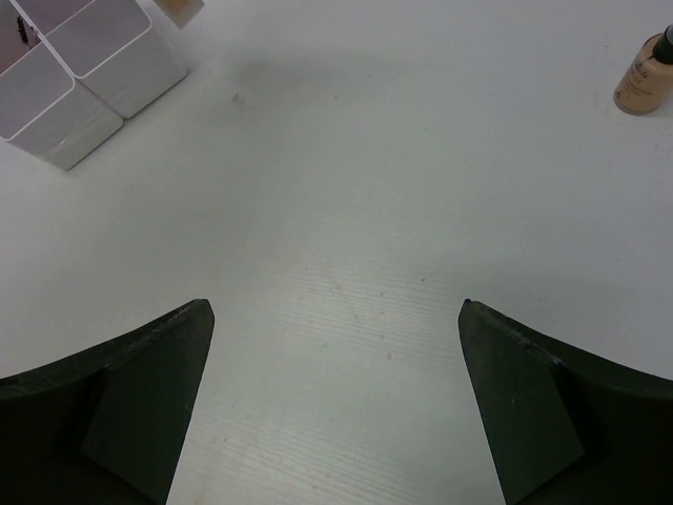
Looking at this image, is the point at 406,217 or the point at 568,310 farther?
the point at 406,217

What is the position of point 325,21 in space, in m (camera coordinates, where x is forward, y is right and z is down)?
(0.440, -0.008, -0.245)

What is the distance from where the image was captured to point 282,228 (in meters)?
0.382

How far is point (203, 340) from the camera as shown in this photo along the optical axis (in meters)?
0.140

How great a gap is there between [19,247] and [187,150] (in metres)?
0.217

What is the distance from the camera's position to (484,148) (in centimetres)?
36.0

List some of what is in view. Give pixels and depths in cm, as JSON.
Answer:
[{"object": "white box", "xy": [79, 68], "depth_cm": 40.8}]

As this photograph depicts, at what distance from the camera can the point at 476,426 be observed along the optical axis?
0.301 metres

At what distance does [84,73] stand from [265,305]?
0.298 metres

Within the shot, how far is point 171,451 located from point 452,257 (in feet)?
0.893

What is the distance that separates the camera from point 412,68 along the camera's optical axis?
399mm

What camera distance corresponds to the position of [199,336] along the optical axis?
0.135 m

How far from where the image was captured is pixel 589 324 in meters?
0.303

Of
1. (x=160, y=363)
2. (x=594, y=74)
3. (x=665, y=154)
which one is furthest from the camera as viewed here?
(x=594, y=74)

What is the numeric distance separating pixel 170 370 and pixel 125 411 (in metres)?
0.024

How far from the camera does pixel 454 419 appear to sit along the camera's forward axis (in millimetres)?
306

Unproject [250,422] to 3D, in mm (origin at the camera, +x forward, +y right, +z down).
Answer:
(339, -68, 141)

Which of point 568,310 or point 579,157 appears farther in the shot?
point 579,157
